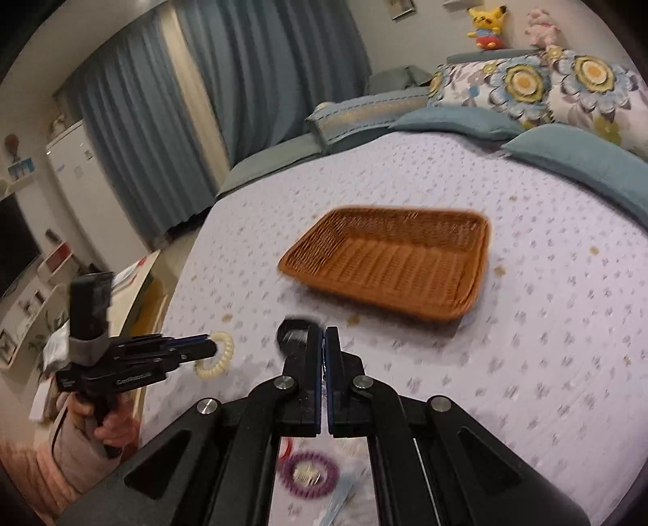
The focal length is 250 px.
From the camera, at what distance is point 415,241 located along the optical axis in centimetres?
38.2

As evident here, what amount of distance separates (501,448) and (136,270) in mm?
1300

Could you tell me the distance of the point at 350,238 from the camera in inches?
18.22

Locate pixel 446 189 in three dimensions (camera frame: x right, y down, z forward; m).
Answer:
(0.302, -0.196, 0.531)

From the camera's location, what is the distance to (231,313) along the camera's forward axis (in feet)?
1.320

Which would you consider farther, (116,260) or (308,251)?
(116,260)

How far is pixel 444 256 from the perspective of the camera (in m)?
0.341

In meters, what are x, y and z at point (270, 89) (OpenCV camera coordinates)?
(-0.490, -1.678, 1.833)

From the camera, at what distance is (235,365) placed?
0.312 m

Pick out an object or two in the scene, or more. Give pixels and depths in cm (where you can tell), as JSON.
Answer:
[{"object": "purple spiral band", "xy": [310, 474]}, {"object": "empty orange wicker basket", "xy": [389, 263], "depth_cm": 37.2}]

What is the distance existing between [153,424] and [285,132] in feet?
7.859

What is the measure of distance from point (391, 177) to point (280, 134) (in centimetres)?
187.2

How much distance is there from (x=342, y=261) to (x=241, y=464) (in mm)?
378

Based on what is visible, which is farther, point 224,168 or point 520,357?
point 224,168

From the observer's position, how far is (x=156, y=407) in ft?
0.901

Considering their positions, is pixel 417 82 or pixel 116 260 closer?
pixel 417 82

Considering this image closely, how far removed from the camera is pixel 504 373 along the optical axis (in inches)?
7.37

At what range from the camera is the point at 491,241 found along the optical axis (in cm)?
34.6
